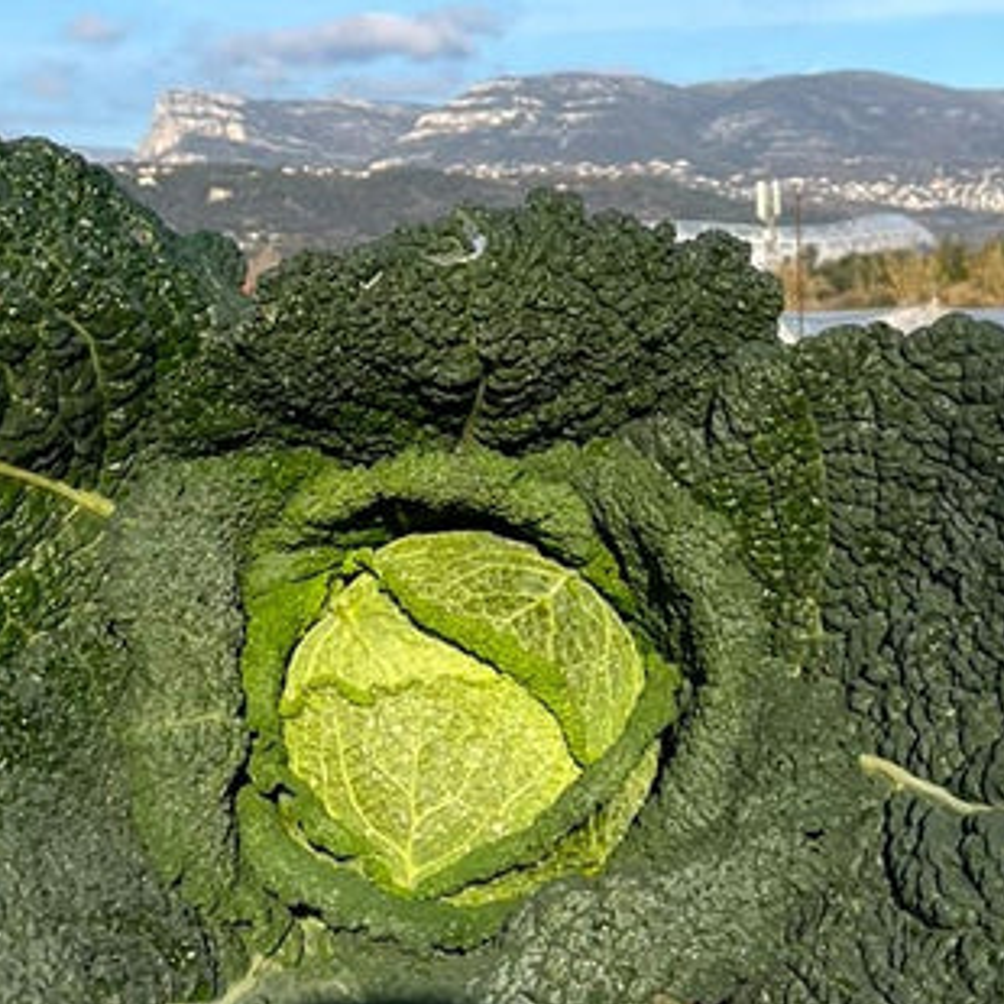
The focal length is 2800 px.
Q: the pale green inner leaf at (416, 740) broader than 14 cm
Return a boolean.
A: False
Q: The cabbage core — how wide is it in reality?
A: Approx. 13.5 cm.
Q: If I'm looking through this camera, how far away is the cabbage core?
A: Approx. 102.6 cm.
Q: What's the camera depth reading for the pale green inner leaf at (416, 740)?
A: Approx. 101.6 cm.
